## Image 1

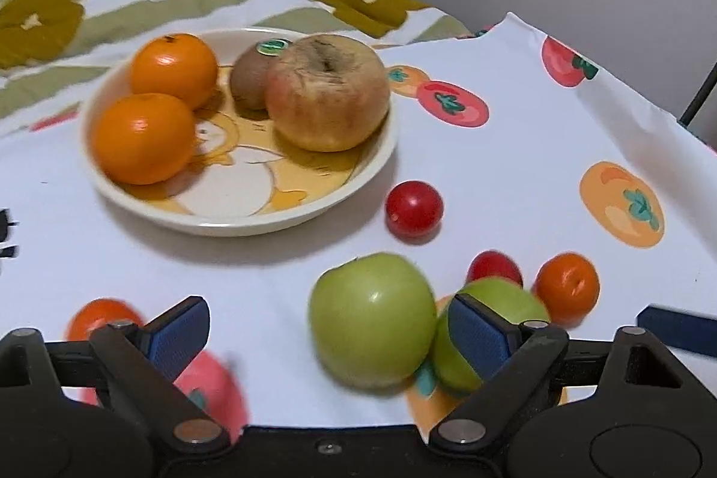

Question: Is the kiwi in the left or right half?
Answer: left

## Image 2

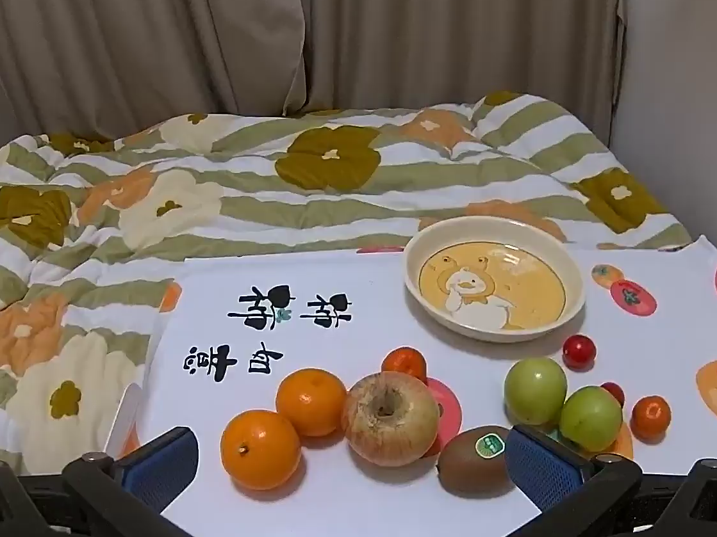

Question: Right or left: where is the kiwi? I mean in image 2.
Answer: right

